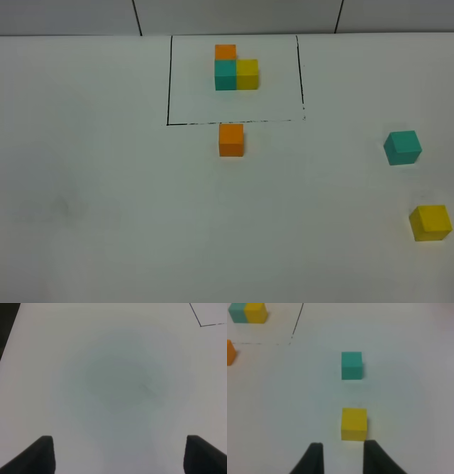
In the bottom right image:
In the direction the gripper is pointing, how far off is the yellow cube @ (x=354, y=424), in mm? 201 millimeters.
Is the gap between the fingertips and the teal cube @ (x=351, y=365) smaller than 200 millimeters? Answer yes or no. No.
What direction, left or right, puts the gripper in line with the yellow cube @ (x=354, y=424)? Right.
